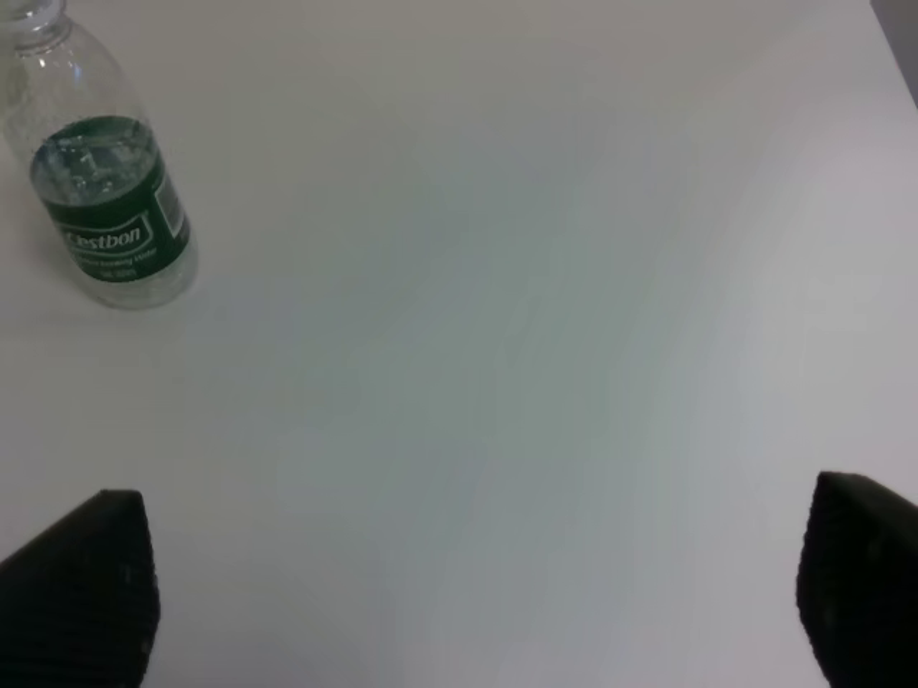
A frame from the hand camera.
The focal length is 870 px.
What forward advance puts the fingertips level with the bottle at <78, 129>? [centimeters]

Approximately 24.9 cm

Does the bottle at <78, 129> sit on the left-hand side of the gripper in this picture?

Yes

